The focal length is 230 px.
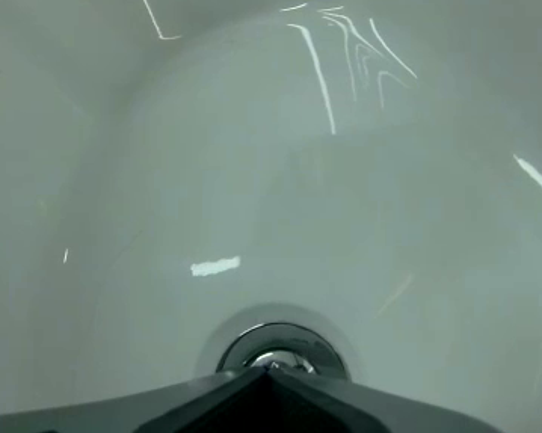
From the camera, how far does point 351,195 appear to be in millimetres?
244

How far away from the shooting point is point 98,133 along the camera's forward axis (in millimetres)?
315

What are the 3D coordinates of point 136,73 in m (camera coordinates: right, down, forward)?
(-0.247, -0.275, 0.368)

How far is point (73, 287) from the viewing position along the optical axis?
9.40 inches

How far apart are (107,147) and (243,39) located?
0.963 ft

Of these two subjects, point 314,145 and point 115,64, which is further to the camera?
point 115,64

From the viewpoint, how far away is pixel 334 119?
27.0cm

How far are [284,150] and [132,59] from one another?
1.269 feet

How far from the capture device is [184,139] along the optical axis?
0.29 meters

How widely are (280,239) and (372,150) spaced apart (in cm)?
15.0

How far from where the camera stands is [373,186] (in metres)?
0.24

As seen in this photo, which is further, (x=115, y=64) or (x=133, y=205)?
(x=115, y=64)

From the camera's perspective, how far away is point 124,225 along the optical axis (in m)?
0.27

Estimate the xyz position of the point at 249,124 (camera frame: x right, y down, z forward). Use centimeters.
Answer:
(-2.6, -11.7, 28.4)

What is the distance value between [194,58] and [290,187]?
31.9cm

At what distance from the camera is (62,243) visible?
0.848 ft
